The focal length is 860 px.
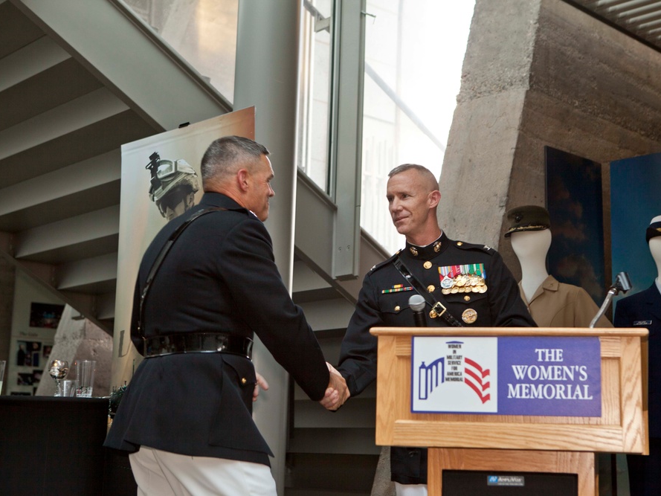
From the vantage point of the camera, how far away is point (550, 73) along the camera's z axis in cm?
479

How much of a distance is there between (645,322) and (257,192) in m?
2.41

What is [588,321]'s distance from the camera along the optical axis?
153 inches

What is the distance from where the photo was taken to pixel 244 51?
13.3ft

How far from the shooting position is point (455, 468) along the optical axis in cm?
206

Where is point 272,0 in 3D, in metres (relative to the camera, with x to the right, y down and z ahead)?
(-0.27, -1.17, 4.06)

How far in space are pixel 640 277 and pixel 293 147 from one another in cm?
191

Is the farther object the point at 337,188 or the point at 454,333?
the point at 337,188

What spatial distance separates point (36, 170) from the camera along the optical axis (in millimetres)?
5951

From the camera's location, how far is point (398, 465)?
106 inches

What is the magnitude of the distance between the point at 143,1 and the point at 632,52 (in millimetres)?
2987

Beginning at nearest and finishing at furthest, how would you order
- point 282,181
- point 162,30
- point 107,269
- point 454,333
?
1. point 454,333
2. point 282,181
3. point 162,30
4. point 107,269

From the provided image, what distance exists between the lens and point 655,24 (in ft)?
16.8

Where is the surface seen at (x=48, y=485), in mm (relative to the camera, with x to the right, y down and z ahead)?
(-1287, 1083, 3939)

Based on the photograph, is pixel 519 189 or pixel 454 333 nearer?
pixel 454 333

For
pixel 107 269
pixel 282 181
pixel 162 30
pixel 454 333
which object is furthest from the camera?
pixel 107 269

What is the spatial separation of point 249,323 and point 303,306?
345cm

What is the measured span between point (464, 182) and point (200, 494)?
9.49ft

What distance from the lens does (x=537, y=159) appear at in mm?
4619

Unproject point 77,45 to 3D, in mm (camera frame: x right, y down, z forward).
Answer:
(-1347, -1077, 4593)

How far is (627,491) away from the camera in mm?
4359

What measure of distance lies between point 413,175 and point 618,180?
1925 millimetres

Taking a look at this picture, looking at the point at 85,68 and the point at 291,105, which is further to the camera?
the point at 85,68
